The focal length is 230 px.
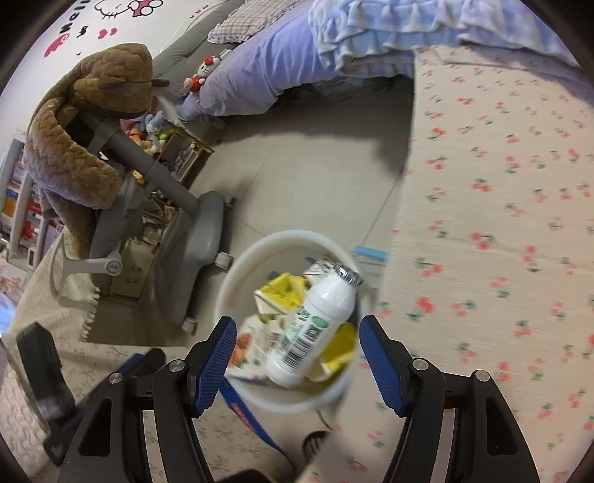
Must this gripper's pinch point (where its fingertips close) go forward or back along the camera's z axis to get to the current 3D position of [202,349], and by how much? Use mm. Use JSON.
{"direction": "back", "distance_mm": 45}

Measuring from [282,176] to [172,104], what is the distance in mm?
1229

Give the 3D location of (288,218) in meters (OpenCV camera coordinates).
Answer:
(-0.034, -0.132, 0.693)

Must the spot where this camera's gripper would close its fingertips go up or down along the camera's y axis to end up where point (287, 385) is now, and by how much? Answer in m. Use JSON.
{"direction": "down", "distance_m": 0.071}

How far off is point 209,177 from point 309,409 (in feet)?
4.417

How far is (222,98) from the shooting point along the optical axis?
0.819 meters

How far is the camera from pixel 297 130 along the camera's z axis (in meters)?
0.826

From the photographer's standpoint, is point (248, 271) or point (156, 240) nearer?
point (248, 271)

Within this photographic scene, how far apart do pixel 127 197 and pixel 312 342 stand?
2.385 ft

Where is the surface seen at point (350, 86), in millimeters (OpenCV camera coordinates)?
(186, -632, 635)

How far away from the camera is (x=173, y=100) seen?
45.03 inches

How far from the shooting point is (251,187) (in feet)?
2.890

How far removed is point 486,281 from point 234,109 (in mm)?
1144

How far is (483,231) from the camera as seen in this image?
0.119m

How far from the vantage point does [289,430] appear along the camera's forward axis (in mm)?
467

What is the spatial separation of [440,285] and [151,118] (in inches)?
62.22

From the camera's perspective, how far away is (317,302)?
0.165 metres

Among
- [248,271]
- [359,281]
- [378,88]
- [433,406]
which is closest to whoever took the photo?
[433,406]

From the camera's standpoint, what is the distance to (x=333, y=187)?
2.039 ft

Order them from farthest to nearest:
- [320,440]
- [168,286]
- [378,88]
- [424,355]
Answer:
[168,286], [378,88], [320,440], [424,355]

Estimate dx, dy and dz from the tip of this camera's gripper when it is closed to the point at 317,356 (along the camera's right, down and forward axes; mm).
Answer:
(14, 41, 46)

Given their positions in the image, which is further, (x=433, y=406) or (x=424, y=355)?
(x=424, y=355)

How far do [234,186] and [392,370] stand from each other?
40.68 inches

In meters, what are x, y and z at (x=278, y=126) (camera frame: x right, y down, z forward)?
(-0.096, -0.627, 0.932)

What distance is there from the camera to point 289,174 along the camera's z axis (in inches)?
29.89

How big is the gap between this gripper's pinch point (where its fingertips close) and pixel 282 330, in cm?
10.7

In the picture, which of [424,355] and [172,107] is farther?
[172,107]
